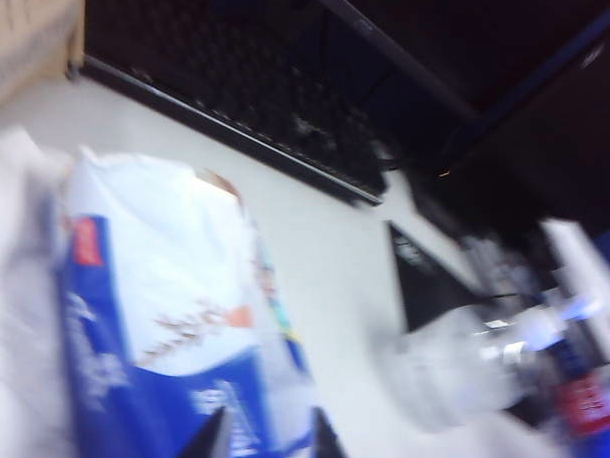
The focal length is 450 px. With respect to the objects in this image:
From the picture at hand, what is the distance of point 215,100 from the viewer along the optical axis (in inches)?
15.51

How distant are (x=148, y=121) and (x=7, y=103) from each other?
105 mm

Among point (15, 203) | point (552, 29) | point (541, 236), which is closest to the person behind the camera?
point (15, 203)

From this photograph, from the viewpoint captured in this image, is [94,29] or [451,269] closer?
[94,29]

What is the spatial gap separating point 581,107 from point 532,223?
0.722 feet

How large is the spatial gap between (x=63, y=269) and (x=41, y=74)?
15.7 centimetres

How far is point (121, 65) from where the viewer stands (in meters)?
0.35

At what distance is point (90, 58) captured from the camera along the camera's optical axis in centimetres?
33.1

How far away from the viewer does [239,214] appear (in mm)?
239

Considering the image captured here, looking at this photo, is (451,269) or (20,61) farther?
(451,269)

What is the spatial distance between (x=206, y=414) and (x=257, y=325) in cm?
4.6

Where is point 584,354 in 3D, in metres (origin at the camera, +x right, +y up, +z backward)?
(0.369, -0.165, -0.595)

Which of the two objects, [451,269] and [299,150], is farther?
[451,269]

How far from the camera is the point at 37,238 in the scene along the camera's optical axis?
237 millimetres

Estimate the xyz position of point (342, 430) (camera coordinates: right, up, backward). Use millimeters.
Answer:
(25, -138, -312)

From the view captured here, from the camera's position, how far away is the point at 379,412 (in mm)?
352

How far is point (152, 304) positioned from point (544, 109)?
2.102 ft

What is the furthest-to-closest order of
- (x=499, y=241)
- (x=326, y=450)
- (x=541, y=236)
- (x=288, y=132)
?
(x=499, y=241) → (x=541, y=236) → (x=288, y=132) → (x=326, y=450)

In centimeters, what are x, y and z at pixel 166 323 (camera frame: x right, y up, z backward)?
(-5.8, -4.0, -19.3)

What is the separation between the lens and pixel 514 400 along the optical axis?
36.0cm

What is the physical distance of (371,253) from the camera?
0.51 m

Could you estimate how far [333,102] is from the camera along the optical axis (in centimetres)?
54.8

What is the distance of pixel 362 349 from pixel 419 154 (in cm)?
54.4
